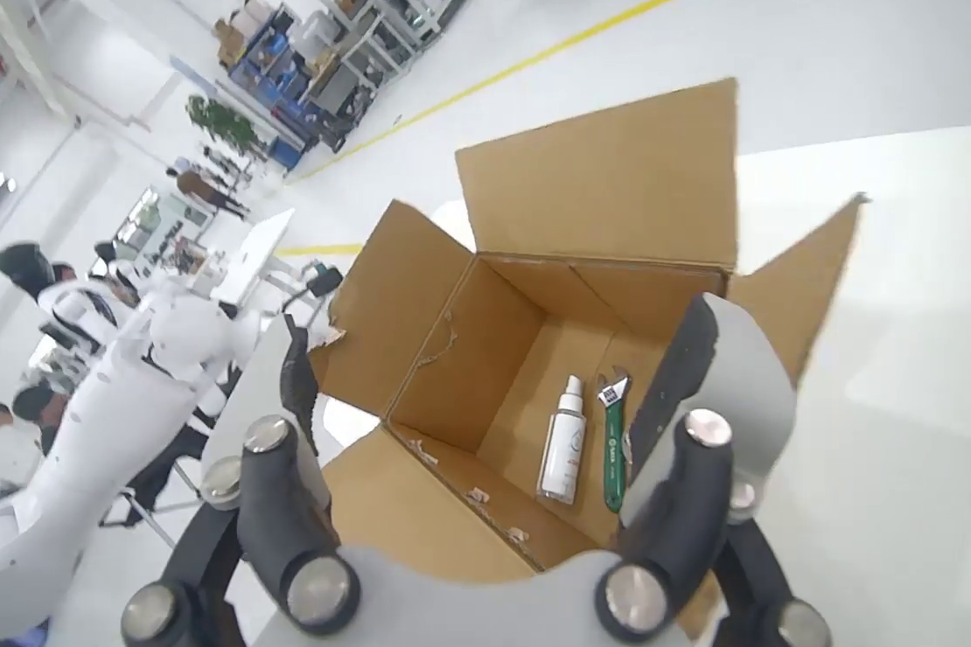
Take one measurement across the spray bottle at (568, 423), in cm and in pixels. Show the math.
Real span ≈ 13.8 cm
Opposite edges: (554, 499), (577, 377)
Span in pixels = √((577 − 554)² + (499 − 377)²) = 124 px
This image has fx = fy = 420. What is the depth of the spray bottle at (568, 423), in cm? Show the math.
Depth = focal length × real span ÷ span in pixels = 420 × 13.8 ÷ 124 = 46.7 cm
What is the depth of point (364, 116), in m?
4.805
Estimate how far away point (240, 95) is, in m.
5.210
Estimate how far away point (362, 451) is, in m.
0.438
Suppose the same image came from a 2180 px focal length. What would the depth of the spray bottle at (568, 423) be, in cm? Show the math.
Depth = focal length × real span ÷ span in pixels = 2180 × 13.8 ÷ 124 = 242.6 cm
